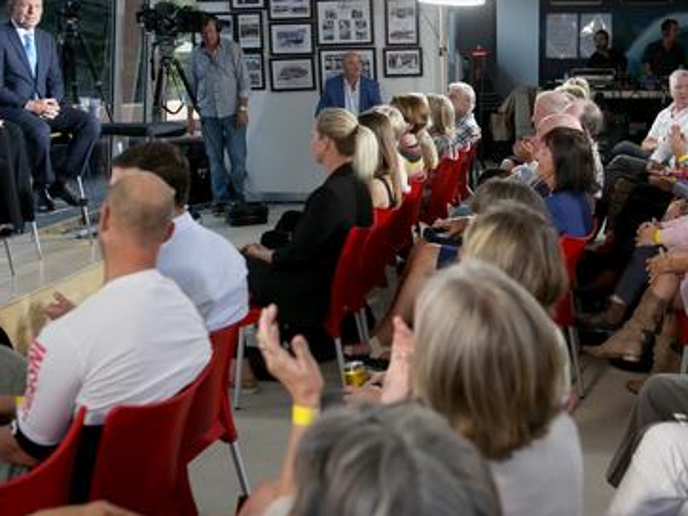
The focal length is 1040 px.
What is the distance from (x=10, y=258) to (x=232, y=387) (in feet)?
5.78

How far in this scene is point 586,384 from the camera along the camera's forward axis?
4.86m

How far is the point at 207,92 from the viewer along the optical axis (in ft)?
31.0

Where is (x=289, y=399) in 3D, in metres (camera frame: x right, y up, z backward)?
(-0.25, -0.66, -4.91)

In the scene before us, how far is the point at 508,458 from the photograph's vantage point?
1.86 metres

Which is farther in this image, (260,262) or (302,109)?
(302,109)

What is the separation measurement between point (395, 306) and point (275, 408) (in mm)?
723

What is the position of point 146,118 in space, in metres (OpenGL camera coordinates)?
(-1.83, 1.30, -9.93)

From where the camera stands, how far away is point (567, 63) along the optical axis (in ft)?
50.5

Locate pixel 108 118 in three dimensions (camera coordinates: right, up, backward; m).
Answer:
(-2.16, 1.29, -9.85)

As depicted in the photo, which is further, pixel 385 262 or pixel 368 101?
pixel 368 101

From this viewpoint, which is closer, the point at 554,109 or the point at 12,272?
the point at 12,272

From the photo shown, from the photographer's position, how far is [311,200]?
4.86 m

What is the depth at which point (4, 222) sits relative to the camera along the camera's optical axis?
19.0ft

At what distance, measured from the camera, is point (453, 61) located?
13274mm

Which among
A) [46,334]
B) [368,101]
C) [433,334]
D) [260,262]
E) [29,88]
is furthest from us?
[368,101]

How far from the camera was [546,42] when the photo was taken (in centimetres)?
1546

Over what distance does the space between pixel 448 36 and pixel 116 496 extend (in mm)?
8942

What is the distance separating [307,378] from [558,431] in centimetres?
50

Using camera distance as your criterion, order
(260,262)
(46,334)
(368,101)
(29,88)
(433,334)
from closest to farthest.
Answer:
(433,334) → (46,334) → (260,262) → (29,88) → (368,101)

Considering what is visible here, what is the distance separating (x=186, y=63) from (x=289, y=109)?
4.23 ft

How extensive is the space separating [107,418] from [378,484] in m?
1.22

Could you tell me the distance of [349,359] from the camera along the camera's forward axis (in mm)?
5252
